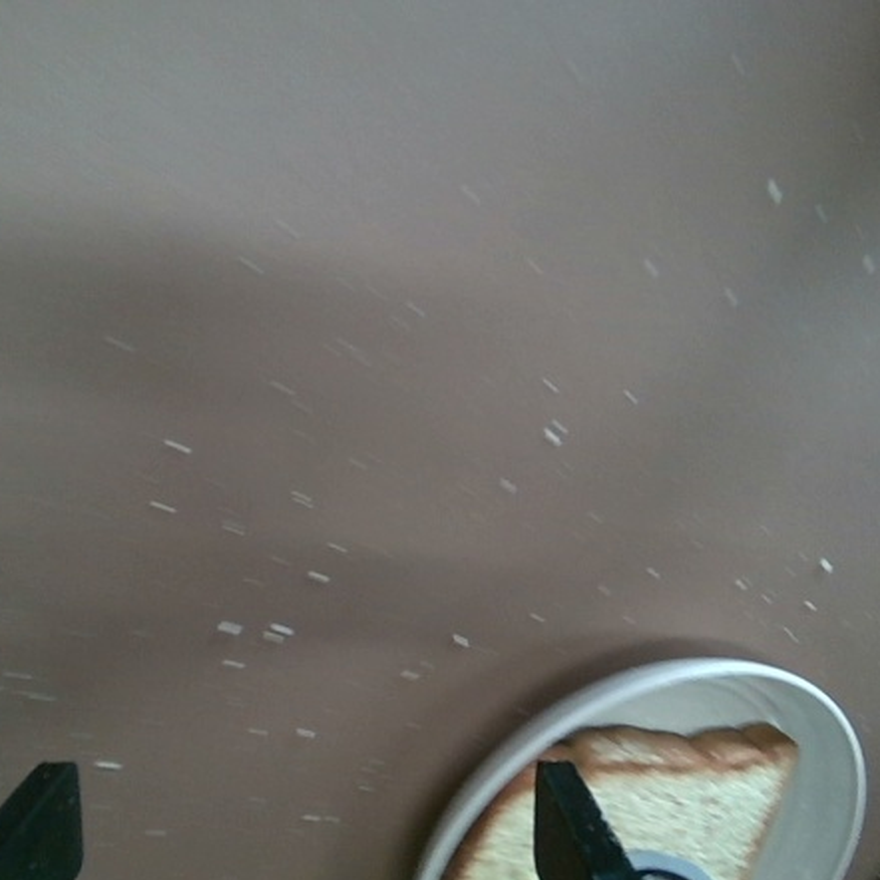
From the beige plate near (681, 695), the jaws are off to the left as seen in the photo.
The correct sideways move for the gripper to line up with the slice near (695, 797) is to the right.
